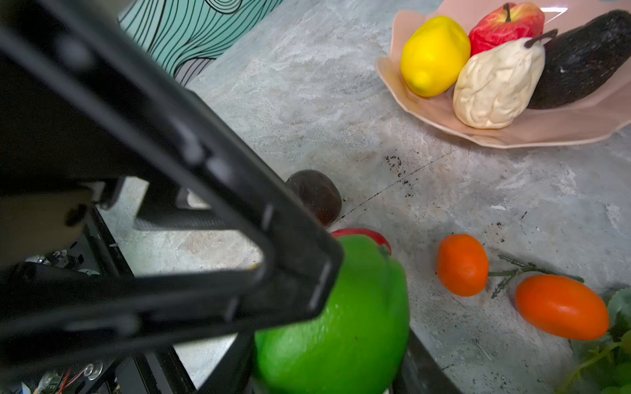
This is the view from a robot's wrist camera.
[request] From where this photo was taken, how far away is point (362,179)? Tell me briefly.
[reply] Estimated at 10.2 inches.
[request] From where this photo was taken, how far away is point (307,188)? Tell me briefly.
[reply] Estimated at 7.9 inches.
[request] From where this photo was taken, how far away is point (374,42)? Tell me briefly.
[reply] Estimated at 15.0 inches.
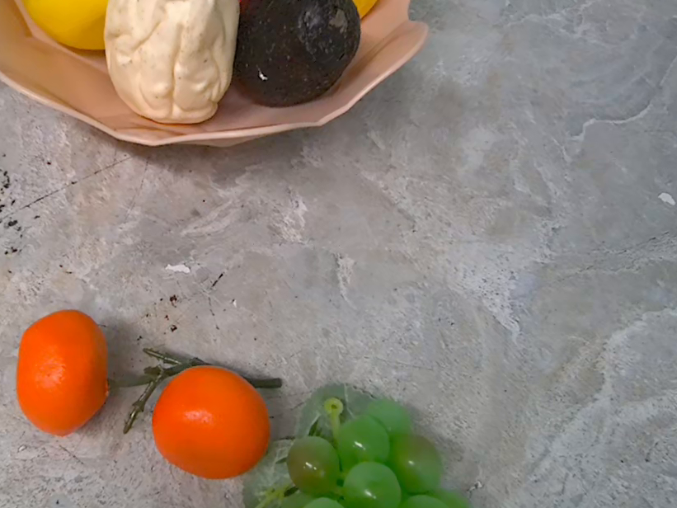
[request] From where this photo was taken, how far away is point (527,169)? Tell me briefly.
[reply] Estimated at 13.6 inches.
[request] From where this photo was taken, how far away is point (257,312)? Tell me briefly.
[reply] Estimated at 10.0 inches.
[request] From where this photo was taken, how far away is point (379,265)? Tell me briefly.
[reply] Estimated at 11.2 inches.
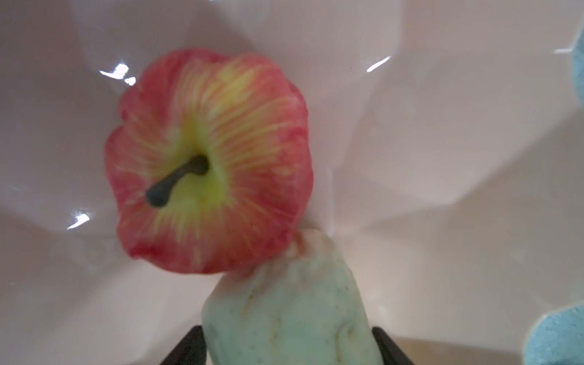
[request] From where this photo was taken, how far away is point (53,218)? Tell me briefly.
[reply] Estimated at 3.9 inches.
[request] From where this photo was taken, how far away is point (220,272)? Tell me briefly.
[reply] Estimated at 2.6 inches.
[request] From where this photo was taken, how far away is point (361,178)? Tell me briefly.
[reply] Estimated at 4.9 inches.
